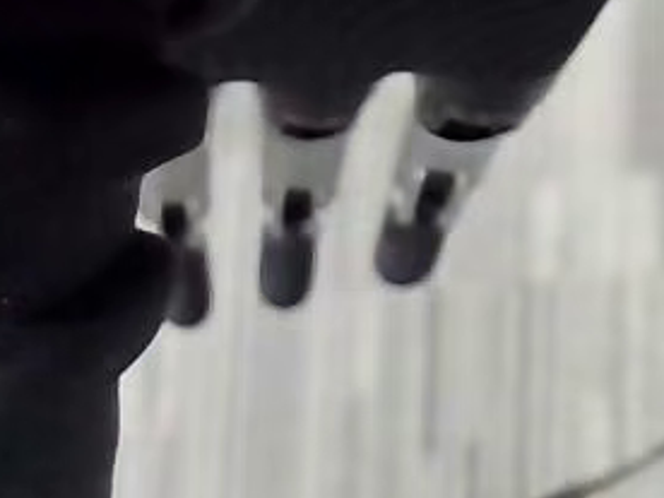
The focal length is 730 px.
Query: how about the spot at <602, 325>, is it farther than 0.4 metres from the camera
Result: Yes.
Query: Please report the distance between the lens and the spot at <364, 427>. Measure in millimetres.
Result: 576
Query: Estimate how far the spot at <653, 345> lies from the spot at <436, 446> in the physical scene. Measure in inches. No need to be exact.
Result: 6
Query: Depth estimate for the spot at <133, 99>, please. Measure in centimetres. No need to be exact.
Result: 6
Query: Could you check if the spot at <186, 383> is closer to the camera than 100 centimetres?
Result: Yes.
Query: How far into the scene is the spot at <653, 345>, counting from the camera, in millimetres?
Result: 536
